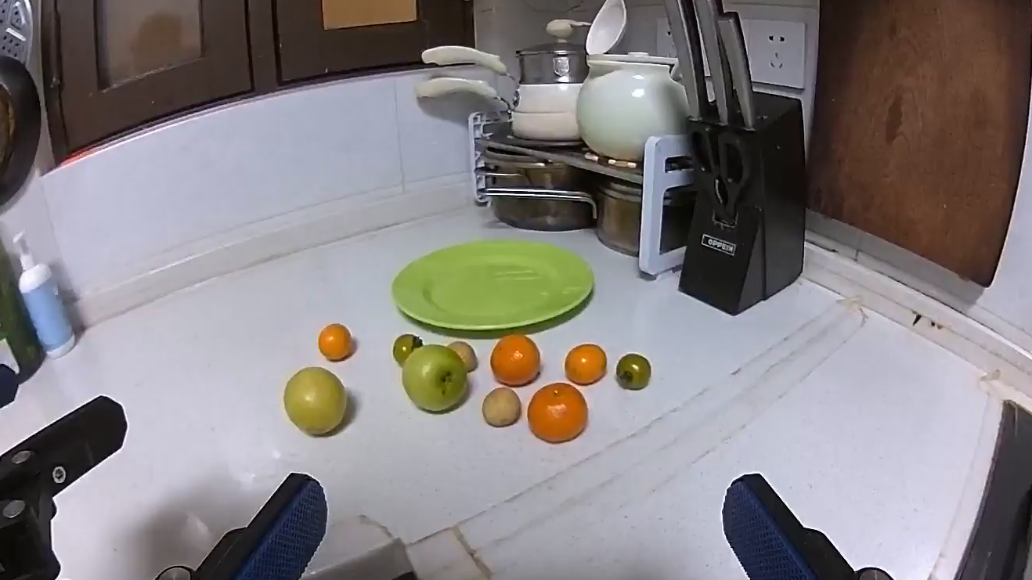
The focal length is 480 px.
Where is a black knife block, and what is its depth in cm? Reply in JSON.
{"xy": [746, 241], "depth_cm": 44.5}
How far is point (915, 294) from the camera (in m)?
0.43
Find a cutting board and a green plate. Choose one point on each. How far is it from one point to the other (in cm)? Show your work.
Cutting board: at (894, 135), depth ≈ 37.7 cm
Green plate: at (489, 283), depth ≈ 54.6 cm
Gap across the image ≈ 46.7 cm
Depth gap = 54.6 - 37.7 = 16.9 cm
Straight-line distance = √(gap across the image² + depth gap²) = √(46.7² + 16.9²) = 49.7 cm
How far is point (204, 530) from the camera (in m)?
0.25
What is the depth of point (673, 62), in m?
0.46
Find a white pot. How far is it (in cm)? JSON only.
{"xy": [629, 102], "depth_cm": 48.4}
